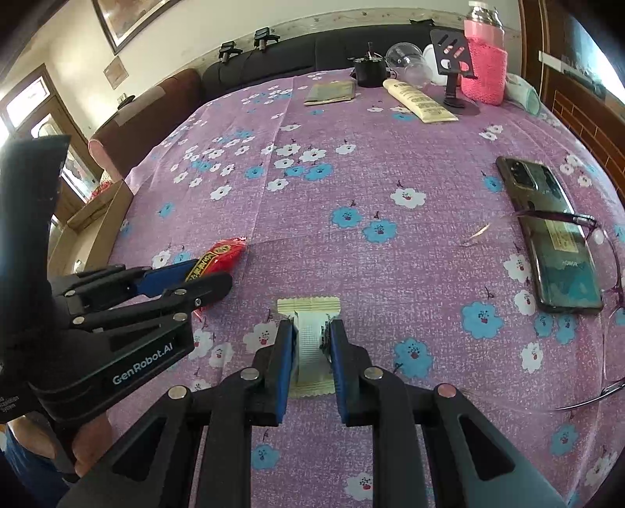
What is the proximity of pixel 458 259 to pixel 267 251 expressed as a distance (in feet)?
0.44

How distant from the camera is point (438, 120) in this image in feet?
0.72

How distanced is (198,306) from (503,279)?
0.19 metres

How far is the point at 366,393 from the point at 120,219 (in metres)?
0.39

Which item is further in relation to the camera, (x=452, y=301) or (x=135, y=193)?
(x=135, y=193)

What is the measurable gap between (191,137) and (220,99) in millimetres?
240

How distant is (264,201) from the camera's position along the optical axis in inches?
8.23

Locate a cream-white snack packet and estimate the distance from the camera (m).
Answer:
[311,342], 0.110 m

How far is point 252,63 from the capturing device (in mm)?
1016

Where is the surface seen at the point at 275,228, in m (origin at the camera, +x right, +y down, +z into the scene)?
(-0.029, -0.028, 0.187)

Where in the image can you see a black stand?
(453, 55)

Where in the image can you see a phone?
(555, 242)

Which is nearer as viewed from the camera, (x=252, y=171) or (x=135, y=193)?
(x=252, y=171)

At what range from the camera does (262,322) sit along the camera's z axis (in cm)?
14.6

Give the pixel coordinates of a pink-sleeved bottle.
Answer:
(484,67)

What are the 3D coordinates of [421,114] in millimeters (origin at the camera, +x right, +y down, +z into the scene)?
(133, -183, 229)

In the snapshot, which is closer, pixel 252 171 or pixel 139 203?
pixel 252 171

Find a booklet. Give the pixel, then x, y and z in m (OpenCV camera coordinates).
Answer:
(330, 93), at (0.032, -0.290, 0.331)

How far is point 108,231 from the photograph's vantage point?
0.25 meters

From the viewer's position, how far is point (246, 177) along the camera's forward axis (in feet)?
0.79

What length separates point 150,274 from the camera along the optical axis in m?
0.14

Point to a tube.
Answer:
(418, 102)

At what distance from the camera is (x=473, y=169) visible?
17.2 centimetres
